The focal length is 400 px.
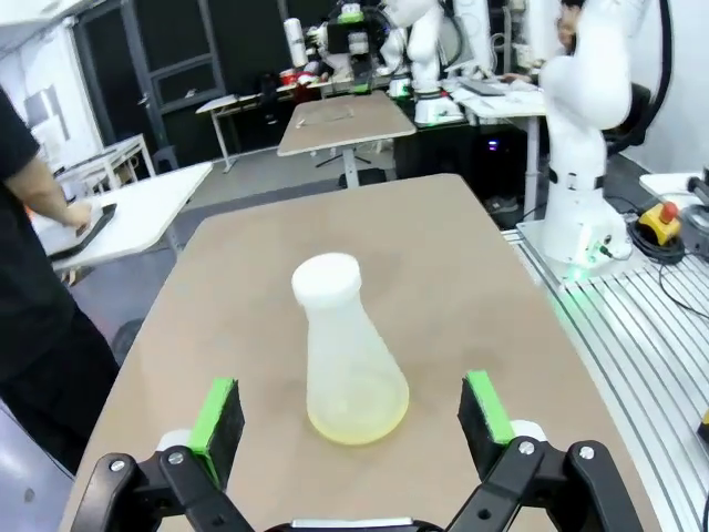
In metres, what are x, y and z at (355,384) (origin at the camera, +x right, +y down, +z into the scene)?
(0.002, 0.092, 0.330)

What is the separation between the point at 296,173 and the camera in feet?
11.605

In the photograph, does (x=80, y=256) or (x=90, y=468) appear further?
(x=80, y=256)

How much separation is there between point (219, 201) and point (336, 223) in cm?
286.1

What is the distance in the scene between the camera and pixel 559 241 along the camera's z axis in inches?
28.03

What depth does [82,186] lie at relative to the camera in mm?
3014

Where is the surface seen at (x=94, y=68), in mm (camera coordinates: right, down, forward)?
(-3047, -2436, 3599)

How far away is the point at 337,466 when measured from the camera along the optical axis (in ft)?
1.132

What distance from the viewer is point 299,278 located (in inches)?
11.96

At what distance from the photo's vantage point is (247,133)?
425.6cm

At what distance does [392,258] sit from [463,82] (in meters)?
2.060

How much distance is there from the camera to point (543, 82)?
0.634 meters

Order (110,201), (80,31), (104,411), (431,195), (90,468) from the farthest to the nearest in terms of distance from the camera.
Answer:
1. (80,31)
2. (110,201)
3. (431,195)
4. (104,411)
5. (90,468)

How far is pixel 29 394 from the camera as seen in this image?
0.587 meters

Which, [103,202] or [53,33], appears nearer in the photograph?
[103,202]

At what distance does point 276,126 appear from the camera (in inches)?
166.95

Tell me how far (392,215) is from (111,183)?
3.191m

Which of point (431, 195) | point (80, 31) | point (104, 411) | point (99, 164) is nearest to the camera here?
point (104, 411)

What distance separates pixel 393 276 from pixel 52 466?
176.2 centimetres

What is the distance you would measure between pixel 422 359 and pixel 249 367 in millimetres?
208

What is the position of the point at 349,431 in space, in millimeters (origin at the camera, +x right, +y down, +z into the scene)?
(-3, 145, 352)

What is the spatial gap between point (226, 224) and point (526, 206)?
172.2 cm

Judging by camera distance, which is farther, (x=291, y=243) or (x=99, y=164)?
(x=99, y=164)
